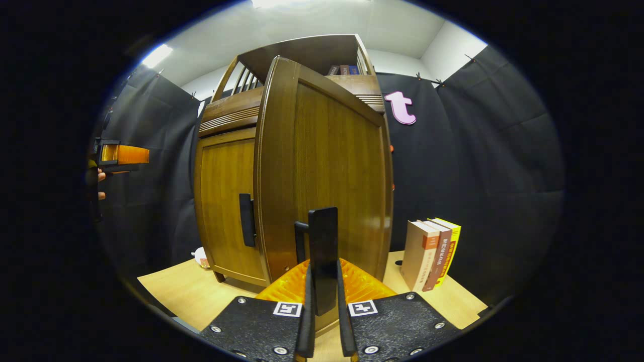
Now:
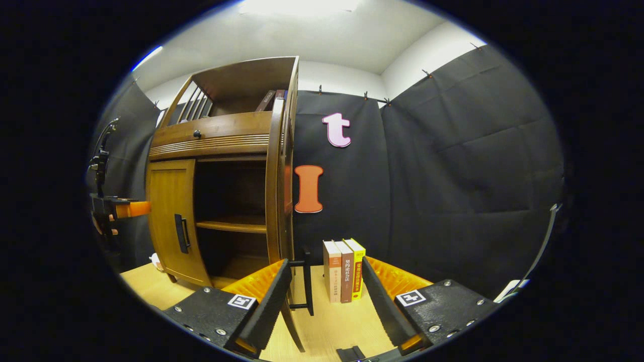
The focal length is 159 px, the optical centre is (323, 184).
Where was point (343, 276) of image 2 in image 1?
[436, 259]
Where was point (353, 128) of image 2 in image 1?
[416, 107]
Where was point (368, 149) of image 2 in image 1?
[432, 127]
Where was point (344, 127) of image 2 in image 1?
[407, 105]
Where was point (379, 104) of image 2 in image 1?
[433, 85]
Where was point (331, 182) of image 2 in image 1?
[402, 160]
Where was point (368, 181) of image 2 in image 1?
[437, 161]
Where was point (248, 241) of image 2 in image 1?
hidden
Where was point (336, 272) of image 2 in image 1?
[430, 255]
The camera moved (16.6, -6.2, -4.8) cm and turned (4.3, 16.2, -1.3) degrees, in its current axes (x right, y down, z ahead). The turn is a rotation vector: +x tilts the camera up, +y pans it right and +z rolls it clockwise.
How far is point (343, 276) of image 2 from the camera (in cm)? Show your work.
Same point in image 1: (436, 259)
Lens distortion: too large to triangulate
Estimated depth ≈ 46.0 cm
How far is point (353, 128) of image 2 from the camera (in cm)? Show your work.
Same point in image 1: (416, 107)
Lens distortion: too large to triangulate
Estimated depth ≈ 106.1 cm
